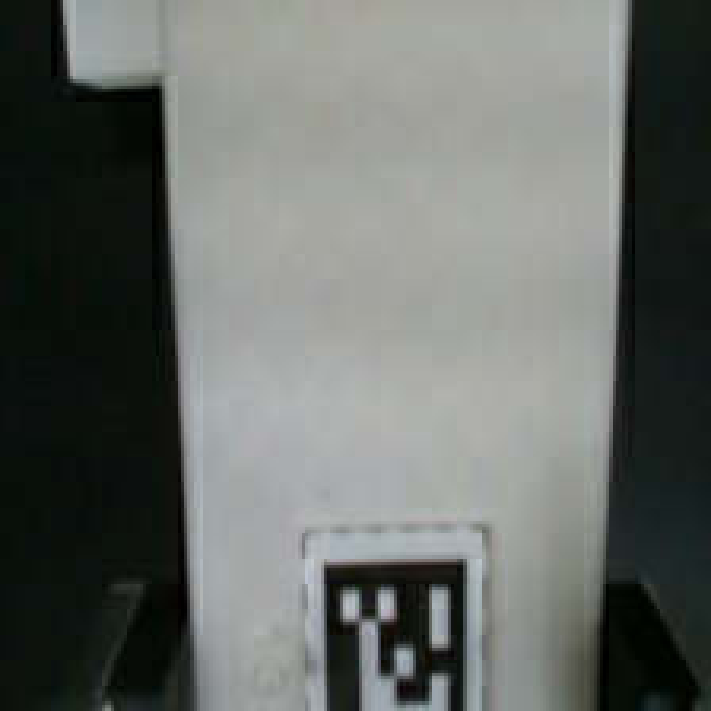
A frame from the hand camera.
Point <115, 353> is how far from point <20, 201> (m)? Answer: 0.053m.
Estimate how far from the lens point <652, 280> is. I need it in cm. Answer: 24.1cm.
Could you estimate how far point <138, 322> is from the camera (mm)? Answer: 228mm.
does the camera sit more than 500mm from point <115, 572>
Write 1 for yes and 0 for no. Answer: 0
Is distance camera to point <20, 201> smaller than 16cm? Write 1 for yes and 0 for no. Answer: 0
